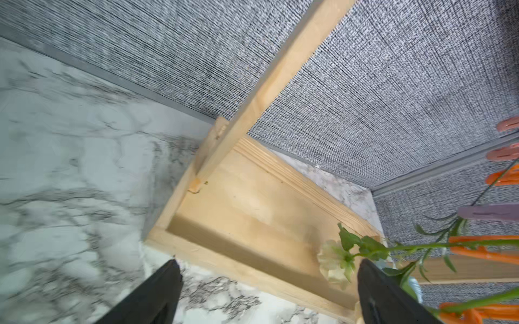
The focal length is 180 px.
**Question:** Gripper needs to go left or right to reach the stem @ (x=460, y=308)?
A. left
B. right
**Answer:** B

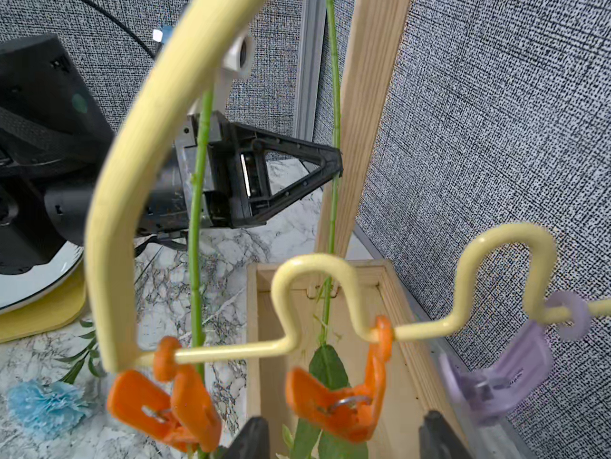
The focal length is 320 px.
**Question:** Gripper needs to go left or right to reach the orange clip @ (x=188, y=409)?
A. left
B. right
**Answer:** A

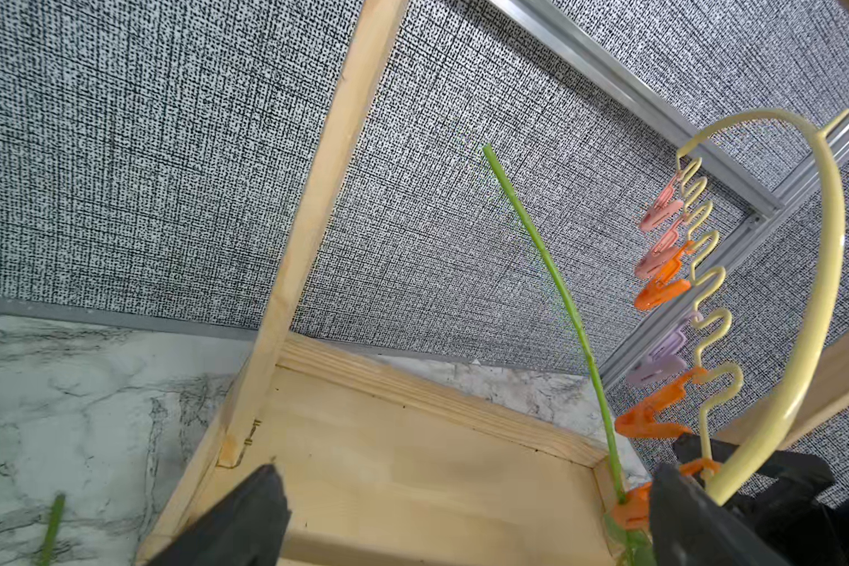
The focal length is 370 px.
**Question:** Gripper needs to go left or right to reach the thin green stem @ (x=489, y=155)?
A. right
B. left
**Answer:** A

